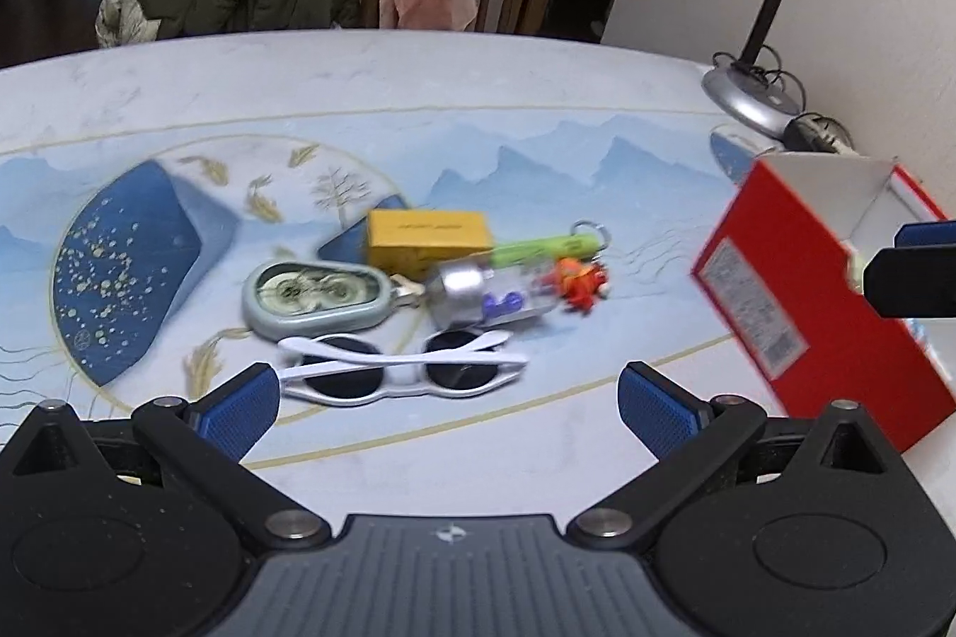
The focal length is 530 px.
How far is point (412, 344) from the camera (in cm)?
28.7
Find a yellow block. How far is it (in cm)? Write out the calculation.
Location: (405, 240)
Edges: (368, 244), (492, 246)
Apparent span = sqrt((492 - 368)^2 + (246 - 244)^2) = 124 px
Real span ≈ 7.2 cm
Depth = focal length * real span / apparent span = 530 * 7.2 / 124 = 30.8 cm
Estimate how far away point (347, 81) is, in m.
0.487
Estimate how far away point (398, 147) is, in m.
0.420
